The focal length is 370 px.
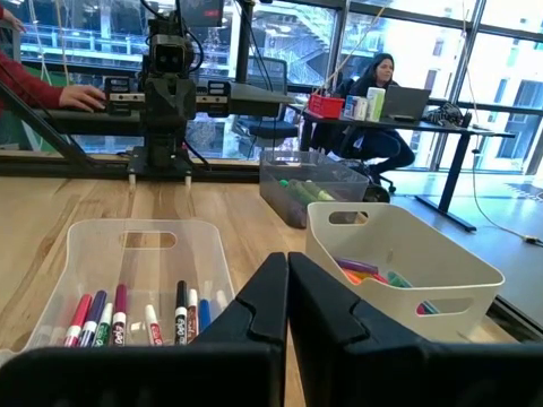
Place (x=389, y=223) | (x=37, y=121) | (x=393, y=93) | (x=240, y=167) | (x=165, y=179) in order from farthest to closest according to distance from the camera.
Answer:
1. (x=393, y=93)
2. (x=240, y=167)
3. (x=165, y=179)
4. (x=37, y=121)
5. (x=389, y=223)

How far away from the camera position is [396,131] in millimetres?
2938

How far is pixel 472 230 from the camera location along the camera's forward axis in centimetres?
303.1

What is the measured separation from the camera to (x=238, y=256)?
0.484 metres

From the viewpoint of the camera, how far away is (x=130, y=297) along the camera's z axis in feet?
1.215

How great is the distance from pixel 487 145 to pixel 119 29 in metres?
4.178

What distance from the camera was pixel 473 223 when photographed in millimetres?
3207

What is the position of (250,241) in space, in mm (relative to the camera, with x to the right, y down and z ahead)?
(-31, 54, 527)

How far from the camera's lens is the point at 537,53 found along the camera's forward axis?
4143mm

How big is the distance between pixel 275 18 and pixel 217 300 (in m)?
3.523

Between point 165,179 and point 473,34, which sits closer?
point 165,179

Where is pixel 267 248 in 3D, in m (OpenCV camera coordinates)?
(-0.006, 0.063, 0.514)

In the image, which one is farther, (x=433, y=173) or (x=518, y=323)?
(x=433, y=173)

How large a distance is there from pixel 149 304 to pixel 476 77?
15.296ft

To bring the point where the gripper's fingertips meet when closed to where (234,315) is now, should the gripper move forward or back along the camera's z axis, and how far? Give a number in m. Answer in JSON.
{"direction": "back", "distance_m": 0.043}

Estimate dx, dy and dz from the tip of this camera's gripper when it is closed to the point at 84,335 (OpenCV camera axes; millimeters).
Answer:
(-162, 91, 187)

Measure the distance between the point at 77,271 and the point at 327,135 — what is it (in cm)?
250.4

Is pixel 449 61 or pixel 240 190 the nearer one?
pixel 240 190

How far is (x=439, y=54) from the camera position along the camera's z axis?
3.858 meters

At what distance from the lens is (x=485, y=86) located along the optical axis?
4156mm

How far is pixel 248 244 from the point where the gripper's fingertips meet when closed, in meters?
0.412

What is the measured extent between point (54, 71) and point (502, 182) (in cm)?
503.0

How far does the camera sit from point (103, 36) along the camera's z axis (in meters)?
3.173

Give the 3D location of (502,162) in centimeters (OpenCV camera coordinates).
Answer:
(282.0, -50.5, 457.8)

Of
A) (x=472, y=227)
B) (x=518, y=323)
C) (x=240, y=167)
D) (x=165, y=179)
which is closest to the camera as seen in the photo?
(x=518, y=323)

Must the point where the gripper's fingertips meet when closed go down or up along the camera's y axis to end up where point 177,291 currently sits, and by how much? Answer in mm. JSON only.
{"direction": "down", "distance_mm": 73}

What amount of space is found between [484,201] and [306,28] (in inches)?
97.92
